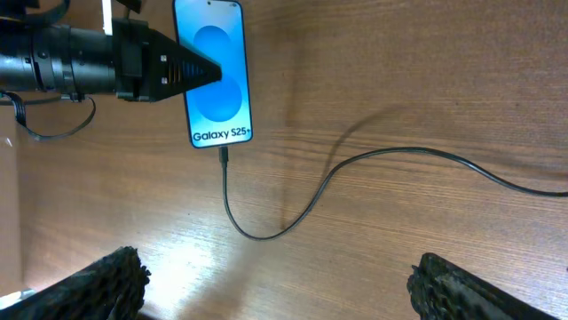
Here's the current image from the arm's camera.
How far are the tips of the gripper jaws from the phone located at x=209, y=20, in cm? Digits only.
28.8
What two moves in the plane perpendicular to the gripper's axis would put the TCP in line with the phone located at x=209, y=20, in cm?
left by 7.8; up by 7.8
